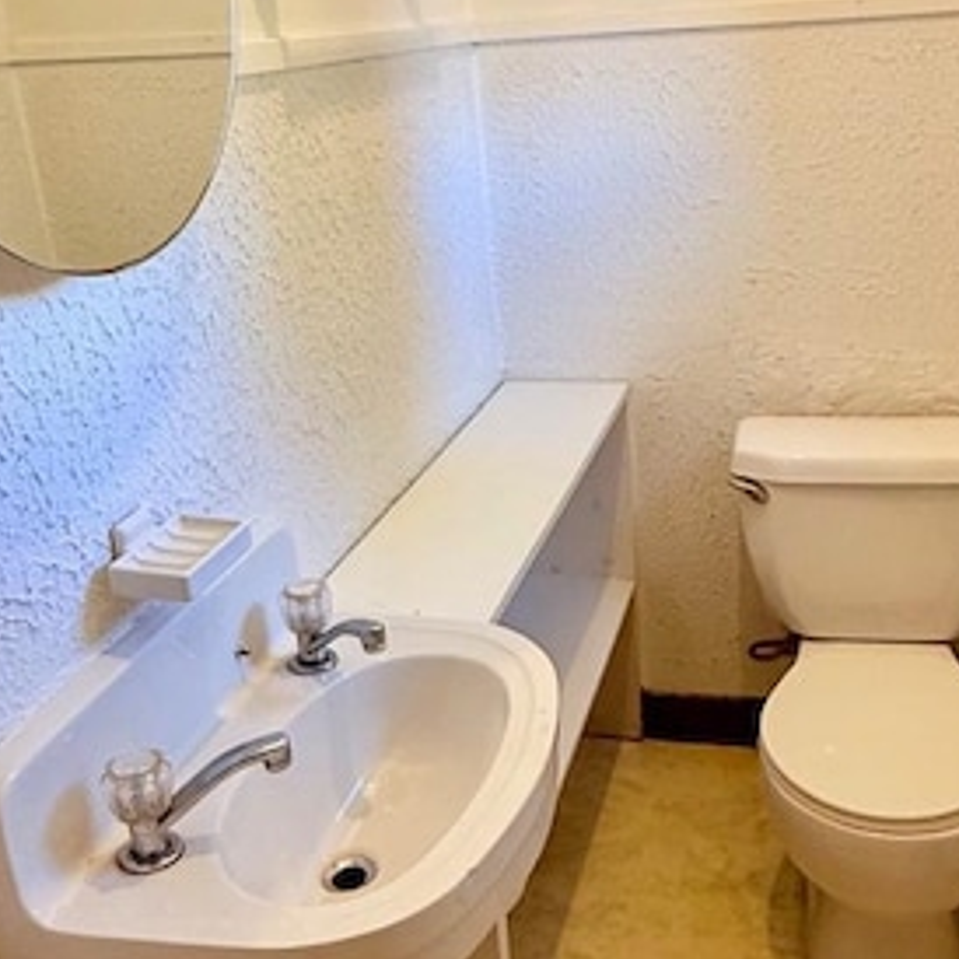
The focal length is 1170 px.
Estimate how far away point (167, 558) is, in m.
1.063
